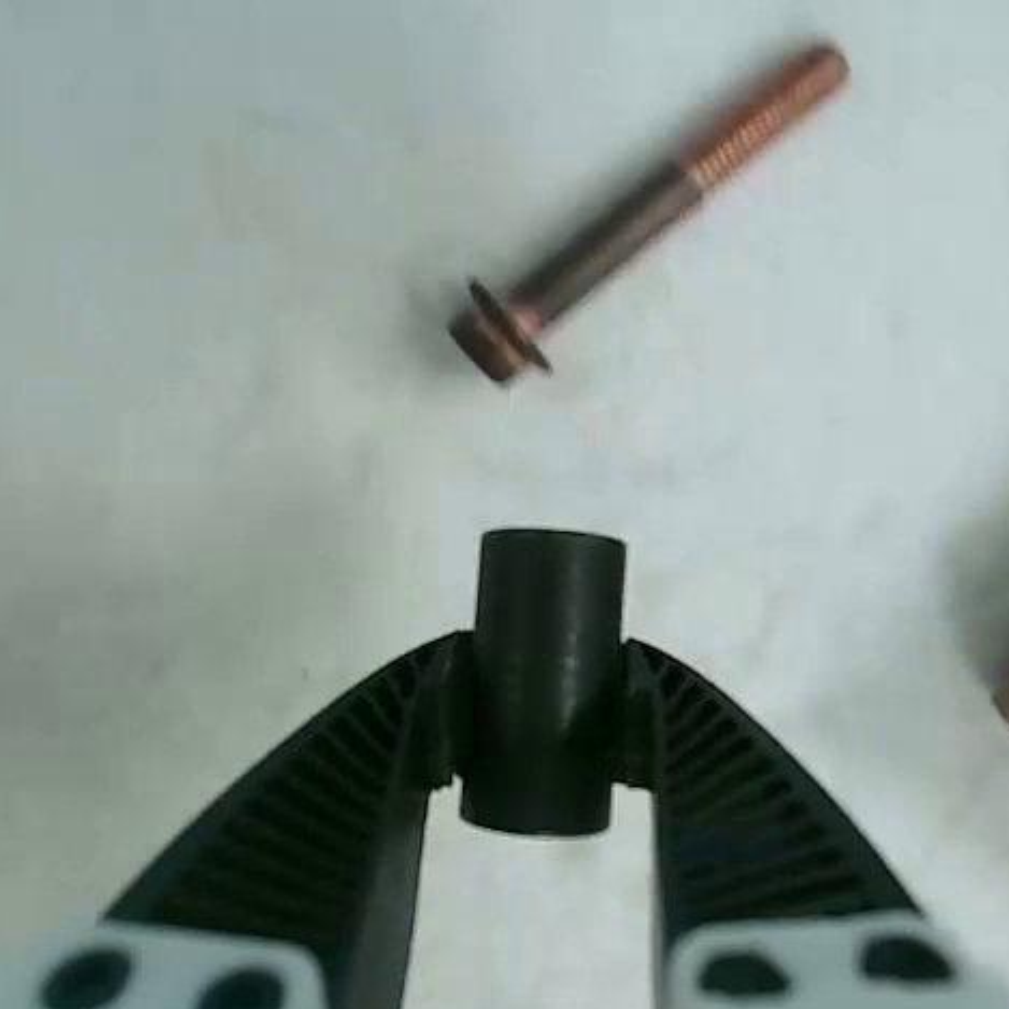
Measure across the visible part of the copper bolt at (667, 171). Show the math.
True span: about 7.5 cm
Edges: (470, 360), (795, 50)
Span in the image = sqrt((795 - 470)^2 + (360 - 50)^2) = 449 px
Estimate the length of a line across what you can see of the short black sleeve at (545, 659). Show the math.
True span: about 3.8 cm
Edges: (533, 833), (555, 530)
Span in the image = sqrt((555 - 533)^2 + (833 - 530)^2) = 304 px
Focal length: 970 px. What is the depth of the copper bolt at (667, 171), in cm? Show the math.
Depth = focal length * true span / span in the image = 970 * 7.5 / 449 = 16.2 cm
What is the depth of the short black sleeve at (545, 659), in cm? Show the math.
Depth = focal length * true span / span in the image = 970 * 3.8 / 304 = 12.1 cm
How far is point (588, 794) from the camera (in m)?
0.123
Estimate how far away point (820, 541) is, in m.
0.182
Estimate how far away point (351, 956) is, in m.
0.080
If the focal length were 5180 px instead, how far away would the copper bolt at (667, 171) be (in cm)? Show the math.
Depth = focal length * true span / span in the image = 5180 * 7.5 / 449 = 86.5 cm
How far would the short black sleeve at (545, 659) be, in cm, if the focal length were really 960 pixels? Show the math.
Depth = focal length * true span / span in the image = 960 * 3.8 / 304 = 12.0 cm
